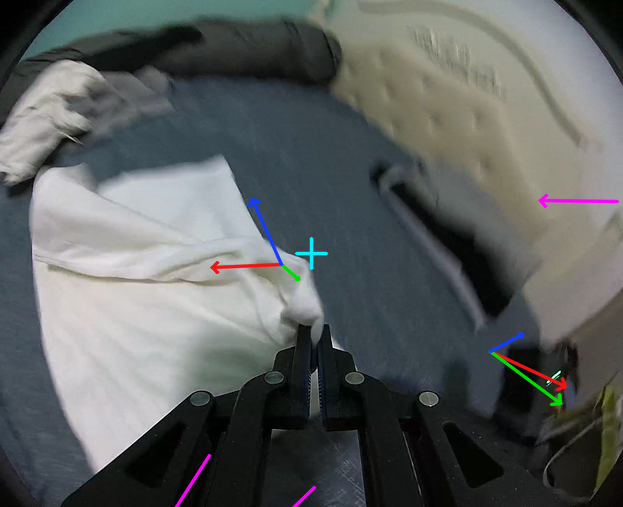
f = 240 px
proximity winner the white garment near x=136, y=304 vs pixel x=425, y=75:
white garment near x=136, y=304
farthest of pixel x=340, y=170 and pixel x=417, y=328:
pixel x=340, y=170
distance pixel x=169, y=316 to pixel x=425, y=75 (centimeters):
82.8
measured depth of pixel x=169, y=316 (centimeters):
16.3
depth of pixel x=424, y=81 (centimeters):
50.6
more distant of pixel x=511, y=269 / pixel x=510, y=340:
pixel x=510, y=340
